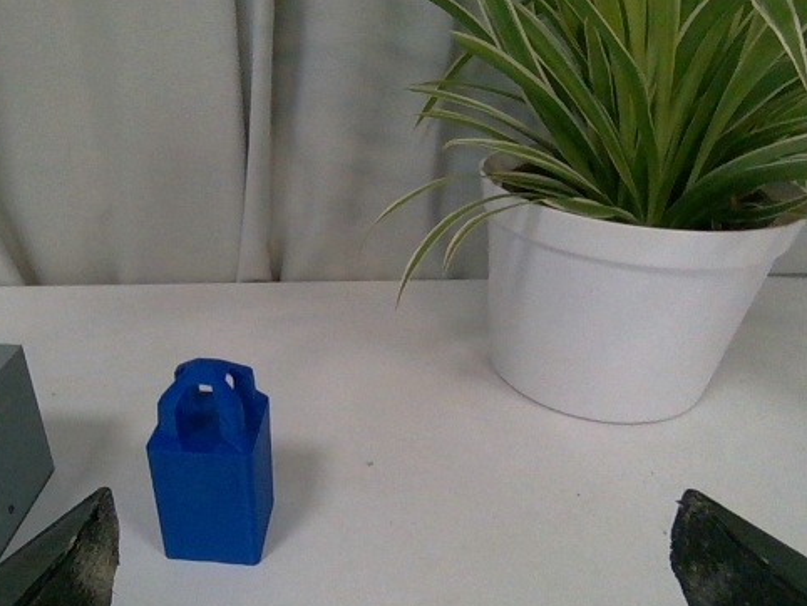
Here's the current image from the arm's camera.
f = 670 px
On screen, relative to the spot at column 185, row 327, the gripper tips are lower.
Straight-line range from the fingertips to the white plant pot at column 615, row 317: 31.4cm.
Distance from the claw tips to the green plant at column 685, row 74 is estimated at 32.5cm.
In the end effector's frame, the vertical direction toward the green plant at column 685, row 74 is up.
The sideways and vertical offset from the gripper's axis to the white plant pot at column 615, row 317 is 15.2cm to the right and 9.8cm down.
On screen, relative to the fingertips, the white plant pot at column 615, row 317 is higher.
